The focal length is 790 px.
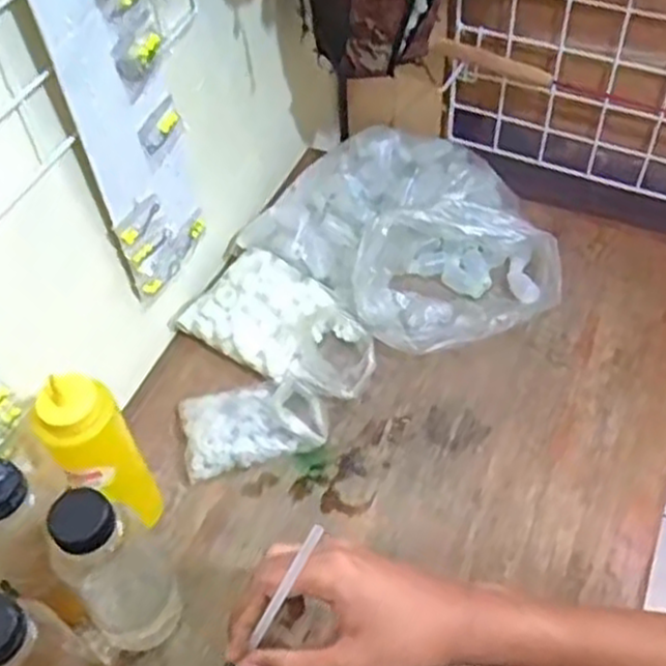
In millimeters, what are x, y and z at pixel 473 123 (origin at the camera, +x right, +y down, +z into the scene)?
(170, -252, 951)

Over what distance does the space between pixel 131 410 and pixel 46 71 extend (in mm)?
359

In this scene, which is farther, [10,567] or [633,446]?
[633,446]

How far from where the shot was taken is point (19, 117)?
53.7 cm

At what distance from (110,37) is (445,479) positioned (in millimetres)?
457

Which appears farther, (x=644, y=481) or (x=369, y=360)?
(x=369, y=360)

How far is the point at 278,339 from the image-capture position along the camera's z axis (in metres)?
0.779

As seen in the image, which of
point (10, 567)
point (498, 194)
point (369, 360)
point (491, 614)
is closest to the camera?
point (491, 614)

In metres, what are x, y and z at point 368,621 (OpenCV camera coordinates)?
(0.018, 0.150, 0.416)

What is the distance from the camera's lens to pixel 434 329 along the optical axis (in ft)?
2.584

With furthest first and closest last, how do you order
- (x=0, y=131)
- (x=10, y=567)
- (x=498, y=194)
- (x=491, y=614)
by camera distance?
(x=498, y=194), (x=10, y=567), (x=0, y=131), (x=491, y=614)

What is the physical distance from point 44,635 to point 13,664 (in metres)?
0.027

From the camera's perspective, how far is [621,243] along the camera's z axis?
2.868ft

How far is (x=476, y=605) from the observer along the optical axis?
42.9cm

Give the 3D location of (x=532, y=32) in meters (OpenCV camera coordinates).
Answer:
(0.211, -0.318, 0.832)

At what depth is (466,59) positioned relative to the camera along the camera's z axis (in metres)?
0.882

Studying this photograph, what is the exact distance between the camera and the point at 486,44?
0.866 metres

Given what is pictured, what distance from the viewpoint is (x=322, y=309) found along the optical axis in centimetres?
81.1

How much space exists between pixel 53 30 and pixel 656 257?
0.644m

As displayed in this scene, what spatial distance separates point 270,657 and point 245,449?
0.300 m

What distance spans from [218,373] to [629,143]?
515 mm

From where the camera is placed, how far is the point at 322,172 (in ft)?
2.884

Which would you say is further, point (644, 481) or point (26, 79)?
point (644, 481)
